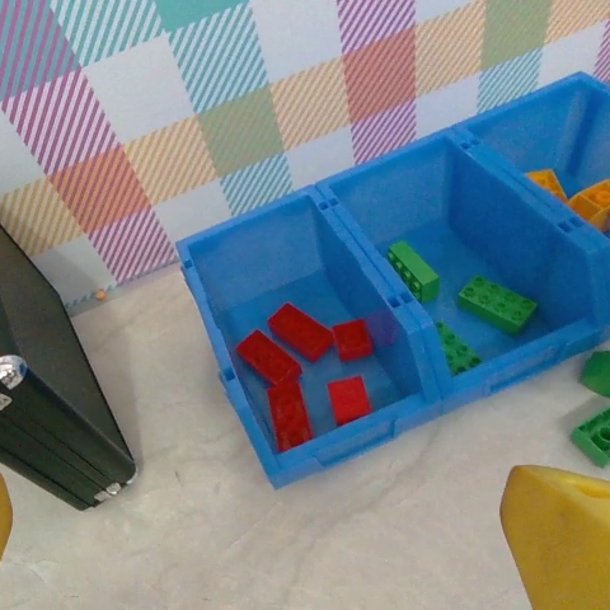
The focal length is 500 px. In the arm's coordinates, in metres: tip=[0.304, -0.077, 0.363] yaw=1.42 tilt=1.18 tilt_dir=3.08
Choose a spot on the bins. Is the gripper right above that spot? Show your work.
Bins: at (359, 447)
Going straight down, the gripper lands: below the picture
Offset right in the picture ≈ 0.021 m
Offset up in the picture ≈ 0.148 m
Picture right, in the arm's axes = (cos(yaw), sin(yaw)) = (cos(1.42), sin(1.42)) = (0.150, 0.989)
Picture up, in the arm's axes = (-sin(yaw), cos(yaw)) = (-0.989, 0.150)
Move = offset right × picture right + offset up × picture up = 0.021 × (0.150, 0.989) + 0.148 × (-0.989, 0.150) = (-0.143, 0.043) m
Target = tip + move = (0.304, -0.077) + (-0.143, 0.043) = (0.161, -0.034) m
Length of the move = √((-0.143)² + 0.043²) = 0.149 m
Lined up (within 0.02 m)? 0.149 ≥ 0.02, so no
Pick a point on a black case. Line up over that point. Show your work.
Black case: at (17, 383)
Going straight down, the gripper lands: below the picture
Offset right in the picture ≈ -0.185 m
Offset up in the picture ≈ 0.138 m
Picture right, in the arm's axes = (cos(yaw), sin(yaw)) = (cos(1.42), sin(1.42)) = (0.150, 0.989)
Picture up, in the arm's axes = (-sin(yaw), cos(yaw)) = (-0.989, 0.150)
Move = offset right × picture right + offset up × picture up = -0.185 × (0.150, 0.989) + 0.138 × (-0.989, 0.150) = (-0.164, -0.162) m
Target = tip + move = (0.304, -0.077) + (-0.164, -0.162) = (0.140, -0.239) m
Length of the move = √((-0.164)² + (-0.162)²) = 0.231 m
Lined up before the move (within 0.02 m)? 0.231 ≥ 0.02, so no
